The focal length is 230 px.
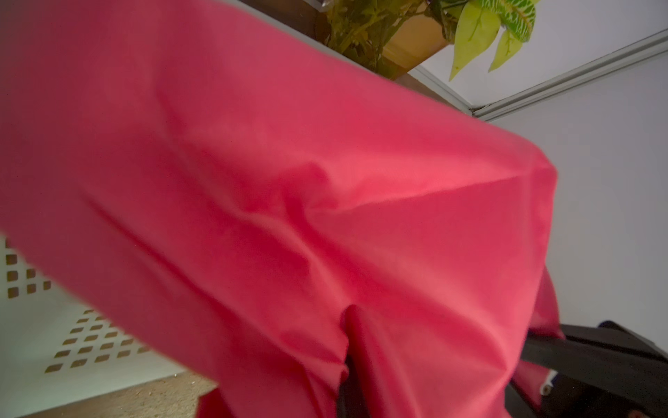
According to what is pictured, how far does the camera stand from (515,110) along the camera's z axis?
0.619 meters

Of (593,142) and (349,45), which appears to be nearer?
(349,45)

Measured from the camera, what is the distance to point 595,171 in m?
0.493

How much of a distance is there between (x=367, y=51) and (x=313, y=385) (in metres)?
0.390

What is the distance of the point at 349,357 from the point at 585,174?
70.0 cm

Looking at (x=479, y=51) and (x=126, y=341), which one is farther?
(x=479, y=51)

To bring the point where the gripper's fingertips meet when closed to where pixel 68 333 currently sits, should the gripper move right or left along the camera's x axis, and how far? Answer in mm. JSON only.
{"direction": "left", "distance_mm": 188}

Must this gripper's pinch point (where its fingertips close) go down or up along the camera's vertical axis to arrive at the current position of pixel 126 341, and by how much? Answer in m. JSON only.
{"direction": "down", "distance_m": 0.029}

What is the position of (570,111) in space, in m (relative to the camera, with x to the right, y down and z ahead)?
(0.541, -0.240, 0.535)

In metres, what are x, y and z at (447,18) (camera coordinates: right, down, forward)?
(0.121, -0.204, 0.248)

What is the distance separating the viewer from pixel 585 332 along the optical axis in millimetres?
109

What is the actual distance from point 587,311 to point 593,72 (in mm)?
471

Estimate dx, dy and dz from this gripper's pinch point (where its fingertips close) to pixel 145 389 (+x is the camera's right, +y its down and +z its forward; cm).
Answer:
(-18.7, 10.4, 13.6)

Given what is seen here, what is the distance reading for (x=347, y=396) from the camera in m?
0.068

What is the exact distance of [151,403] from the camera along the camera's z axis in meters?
0.234

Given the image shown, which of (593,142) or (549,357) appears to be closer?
(549,357)

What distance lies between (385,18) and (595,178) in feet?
1.798

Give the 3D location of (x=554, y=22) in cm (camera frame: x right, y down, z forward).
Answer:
(38.9, -33.3, 41.4)

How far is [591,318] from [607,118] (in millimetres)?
389

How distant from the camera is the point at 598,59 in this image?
488 mm

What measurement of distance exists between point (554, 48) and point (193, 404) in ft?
2.653

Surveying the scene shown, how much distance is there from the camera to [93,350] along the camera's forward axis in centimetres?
15.4

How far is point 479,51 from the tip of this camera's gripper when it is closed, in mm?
298

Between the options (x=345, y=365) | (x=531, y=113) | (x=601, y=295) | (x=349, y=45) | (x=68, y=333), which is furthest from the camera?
(x=531, y=113)

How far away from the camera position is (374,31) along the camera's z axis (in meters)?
0.310

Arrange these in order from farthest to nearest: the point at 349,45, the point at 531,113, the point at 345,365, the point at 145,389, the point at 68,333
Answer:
the point at 531,113
the point at 349,45
the point at 145,389
the point at 68,333
the point at 345,365

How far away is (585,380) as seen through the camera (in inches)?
3.66
